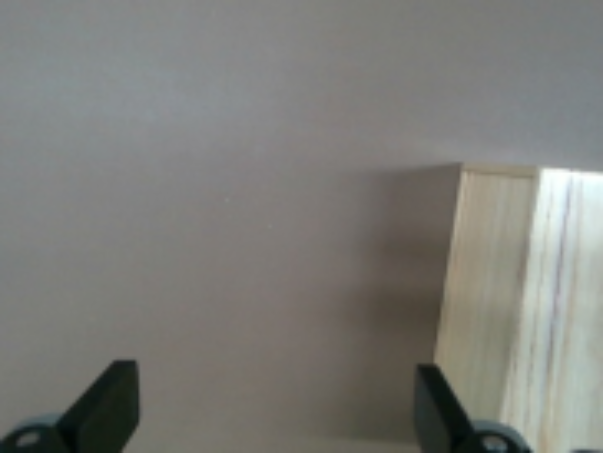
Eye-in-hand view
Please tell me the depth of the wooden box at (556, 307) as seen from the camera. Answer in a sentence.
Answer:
The depth is 434mm.
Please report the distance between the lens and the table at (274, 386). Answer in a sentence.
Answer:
That's 667mm.
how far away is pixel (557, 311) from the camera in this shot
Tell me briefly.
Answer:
435mm from the camera.
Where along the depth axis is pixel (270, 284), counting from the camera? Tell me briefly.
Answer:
Somewhere near 646mm.
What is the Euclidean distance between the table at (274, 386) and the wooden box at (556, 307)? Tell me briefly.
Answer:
391mm
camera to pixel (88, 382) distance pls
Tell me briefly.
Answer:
Somewhere near 663mm.
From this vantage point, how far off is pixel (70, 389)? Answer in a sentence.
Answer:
I'd say 664mm.
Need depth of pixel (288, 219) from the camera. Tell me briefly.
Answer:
633mm or so.
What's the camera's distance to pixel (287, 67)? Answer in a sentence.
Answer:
It's roughly 605mm from the lens.
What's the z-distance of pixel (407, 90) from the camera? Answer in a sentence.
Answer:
Pixel (407, 90) sits about 610mm away.
